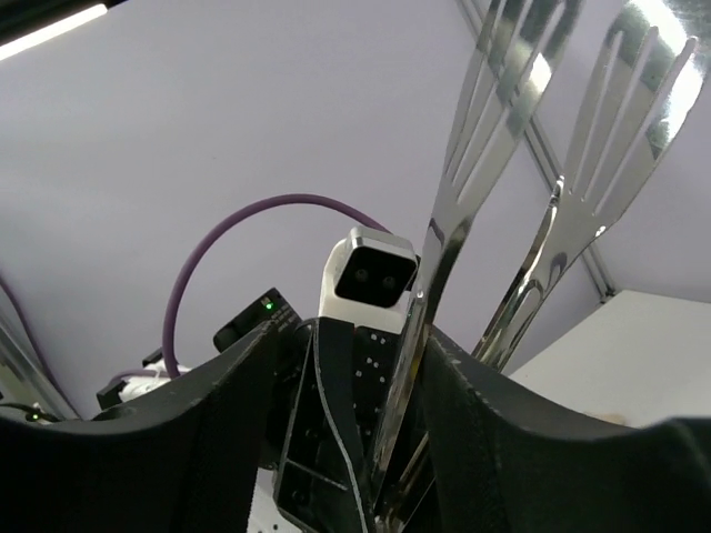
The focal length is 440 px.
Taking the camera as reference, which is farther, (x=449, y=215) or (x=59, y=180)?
(x=59, y=180)

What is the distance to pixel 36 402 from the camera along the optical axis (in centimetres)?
69.3

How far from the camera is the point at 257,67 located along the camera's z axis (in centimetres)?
76.2

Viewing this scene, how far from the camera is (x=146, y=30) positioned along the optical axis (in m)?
0.714

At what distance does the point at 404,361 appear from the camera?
14.5 cm

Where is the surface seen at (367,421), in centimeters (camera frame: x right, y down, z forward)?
(0.7, 8.3, 24.0)

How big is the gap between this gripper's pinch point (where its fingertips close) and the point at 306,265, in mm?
672

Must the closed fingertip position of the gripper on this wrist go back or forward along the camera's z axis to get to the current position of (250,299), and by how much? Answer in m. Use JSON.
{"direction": "forward", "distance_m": 0.648}

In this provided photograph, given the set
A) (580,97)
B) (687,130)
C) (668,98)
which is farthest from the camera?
(580,97)

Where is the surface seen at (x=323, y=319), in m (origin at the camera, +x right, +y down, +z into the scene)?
(-0.017, 0.027, 0.238)

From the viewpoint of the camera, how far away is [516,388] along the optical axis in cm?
9.1

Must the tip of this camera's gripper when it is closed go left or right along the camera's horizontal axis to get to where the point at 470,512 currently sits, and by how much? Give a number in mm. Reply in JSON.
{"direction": "right", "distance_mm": 26}

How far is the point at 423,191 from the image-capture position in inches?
33.75

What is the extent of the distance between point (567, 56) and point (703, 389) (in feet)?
1.850

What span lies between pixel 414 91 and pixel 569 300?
1.842 feet

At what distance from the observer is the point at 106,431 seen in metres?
0.060

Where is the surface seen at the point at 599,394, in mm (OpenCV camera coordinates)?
(393, 201, 694)

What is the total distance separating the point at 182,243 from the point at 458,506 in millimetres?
748

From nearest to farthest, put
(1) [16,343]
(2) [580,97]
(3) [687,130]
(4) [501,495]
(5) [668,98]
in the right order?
(4) [501,495]
(5) [668,98]
(3) [687,130]
(1) [16,343]
(2) [580,97]

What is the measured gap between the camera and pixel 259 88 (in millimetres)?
766

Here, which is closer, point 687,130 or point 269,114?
point 687,130

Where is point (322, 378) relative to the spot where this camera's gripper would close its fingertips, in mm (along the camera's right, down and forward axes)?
(-13, 34, 68)

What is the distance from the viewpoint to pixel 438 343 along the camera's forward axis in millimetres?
121

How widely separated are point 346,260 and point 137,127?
2.080ft

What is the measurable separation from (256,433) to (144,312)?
726 millimetres

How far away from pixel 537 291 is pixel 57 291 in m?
0.807
